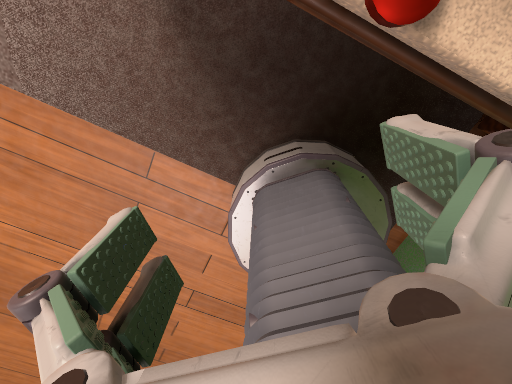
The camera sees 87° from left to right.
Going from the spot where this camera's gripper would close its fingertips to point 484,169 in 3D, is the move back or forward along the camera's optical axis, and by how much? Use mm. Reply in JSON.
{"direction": "back", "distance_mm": 70}

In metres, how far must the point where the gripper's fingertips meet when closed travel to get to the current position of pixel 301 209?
0.580

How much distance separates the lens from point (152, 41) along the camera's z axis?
0.955m

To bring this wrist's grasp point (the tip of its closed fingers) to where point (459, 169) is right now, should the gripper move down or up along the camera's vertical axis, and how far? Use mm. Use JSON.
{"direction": "up", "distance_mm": 16}

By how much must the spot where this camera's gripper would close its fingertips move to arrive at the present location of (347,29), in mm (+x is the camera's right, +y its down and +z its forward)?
(113, -221, 222)

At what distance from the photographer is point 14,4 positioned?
917mm

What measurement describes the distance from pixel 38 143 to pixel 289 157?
105.1cm

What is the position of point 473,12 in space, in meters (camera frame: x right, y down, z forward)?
(0.237, -0.196, 0.295)

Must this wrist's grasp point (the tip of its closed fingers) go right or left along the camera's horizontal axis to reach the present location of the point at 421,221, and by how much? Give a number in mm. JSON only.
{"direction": "right", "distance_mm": 56}

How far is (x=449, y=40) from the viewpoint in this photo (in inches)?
12.06

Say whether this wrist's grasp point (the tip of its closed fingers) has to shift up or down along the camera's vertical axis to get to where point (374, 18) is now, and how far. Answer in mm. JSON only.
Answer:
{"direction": "up", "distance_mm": 200}

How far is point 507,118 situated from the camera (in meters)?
0.387

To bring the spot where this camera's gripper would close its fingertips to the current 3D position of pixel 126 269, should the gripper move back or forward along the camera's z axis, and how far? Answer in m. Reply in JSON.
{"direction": "back", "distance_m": 0.020}

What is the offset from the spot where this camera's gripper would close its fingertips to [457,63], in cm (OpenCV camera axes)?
(23.5, -16.4, 19.4)

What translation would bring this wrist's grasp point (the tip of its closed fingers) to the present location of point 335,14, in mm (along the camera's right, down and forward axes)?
(93, -232, 208)

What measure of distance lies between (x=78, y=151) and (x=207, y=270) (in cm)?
80.0

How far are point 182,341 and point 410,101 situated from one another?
67.29 inches

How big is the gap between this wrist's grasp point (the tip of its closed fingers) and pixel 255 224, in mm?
608

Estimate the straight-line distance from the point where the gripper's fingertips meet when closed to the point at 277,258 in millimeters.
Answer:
437

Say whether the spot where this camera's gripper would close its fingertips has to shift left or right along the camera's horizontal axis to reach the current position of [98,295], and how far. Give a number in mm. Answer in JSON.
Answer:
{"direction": "left", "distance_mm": 59}
